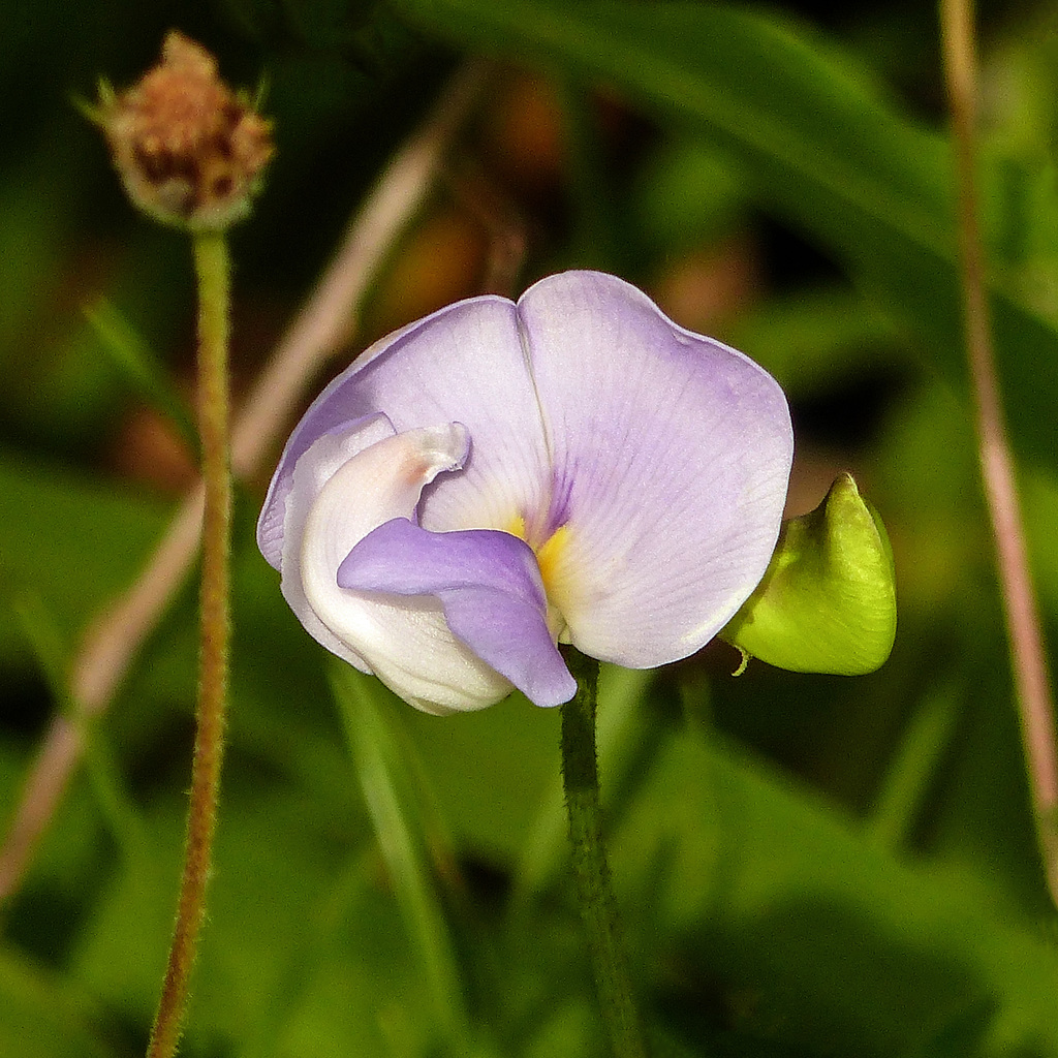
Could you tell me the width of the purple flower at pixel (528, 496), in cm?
~2.4 cm

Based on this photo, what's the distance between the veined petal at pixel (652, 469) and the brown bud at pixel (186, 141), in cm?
~2.6 cm

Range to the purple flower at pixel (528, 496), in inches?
~4.1 in

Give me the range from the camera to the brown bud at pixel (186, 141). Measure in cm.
~9.8 cm

